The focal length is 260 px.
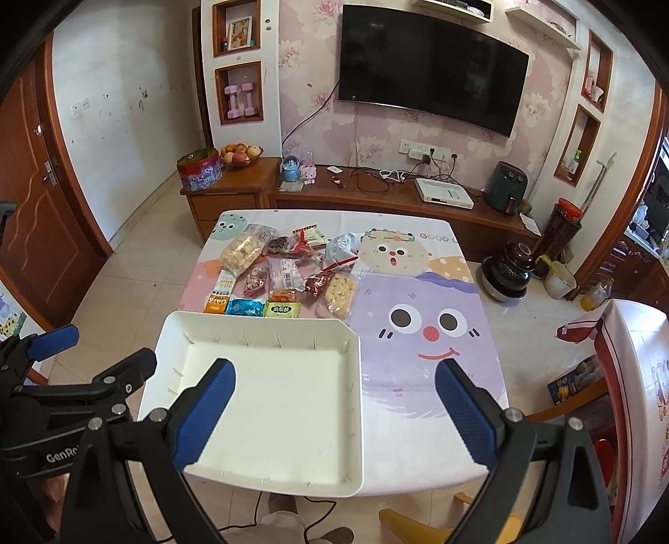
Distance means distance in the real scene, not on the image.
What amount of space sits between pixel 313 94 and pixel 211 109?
0.618 m

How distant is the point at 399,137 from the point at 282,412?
1552 mm

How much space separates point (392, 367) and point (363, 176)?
1.324 meters

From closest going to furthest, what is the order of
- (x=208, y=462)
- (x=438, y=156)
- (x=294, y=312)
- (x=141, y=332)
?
(x=208, y=462), (x=294, y=312), (x=141, y=332), (x=438, y=156)

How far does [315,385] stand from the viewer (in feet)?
1.267

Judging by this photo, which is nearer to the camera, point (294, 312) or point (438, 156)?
point (294, 312)

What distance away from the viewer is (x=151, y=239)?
1595mm

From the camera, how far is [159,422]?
0.210 feet

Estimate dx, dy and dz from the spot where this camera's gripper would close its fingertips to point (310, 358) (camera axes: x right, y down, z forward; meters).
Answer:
(-0.043, 0.080, 0.285)

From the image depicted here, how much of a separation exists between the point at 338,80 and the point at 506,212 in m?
1.287

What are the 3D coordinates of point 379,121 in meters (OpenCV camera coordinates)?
(0.260, -0.988, 1.264)

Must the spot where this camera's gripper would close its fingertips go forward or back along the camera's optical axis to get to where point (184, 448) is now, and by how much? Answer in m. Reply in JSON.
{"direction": "back", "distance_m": 0.065}

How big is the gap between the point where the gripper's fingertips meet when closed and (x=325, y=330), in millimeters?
264

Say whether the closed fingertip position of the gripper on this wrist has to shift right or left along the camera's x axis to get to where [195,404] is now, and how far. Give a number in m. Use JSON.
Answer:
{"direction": "left", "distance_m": 0.054}

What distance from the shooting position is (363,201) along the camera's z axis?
1279 millimetres

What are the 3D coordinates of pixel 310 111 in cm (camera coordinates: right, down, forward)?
(-15.0, -104.5, 125.0)

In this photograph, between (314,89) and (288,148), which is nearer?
(314,89)

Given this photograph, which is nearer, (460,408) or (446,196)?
(460,408)

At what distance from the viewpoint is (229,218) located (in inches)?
25.96

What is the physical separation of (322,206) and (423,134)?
0.781 meters

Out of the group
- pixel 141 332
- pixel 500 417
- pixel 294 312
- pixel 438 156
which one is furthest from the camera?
pixel 438 156

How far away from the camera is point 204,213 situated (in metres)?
1.264

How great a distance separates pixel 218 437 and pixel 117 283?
5.565ft

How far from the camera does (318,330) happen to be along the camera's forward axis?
1.271ft

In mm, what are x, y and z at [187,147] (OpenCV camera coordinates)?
(-1700, -1619, 2264)

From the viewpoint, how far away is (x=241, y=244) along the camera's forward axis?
1.668 feet

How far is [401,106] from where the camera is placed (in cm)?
112.5
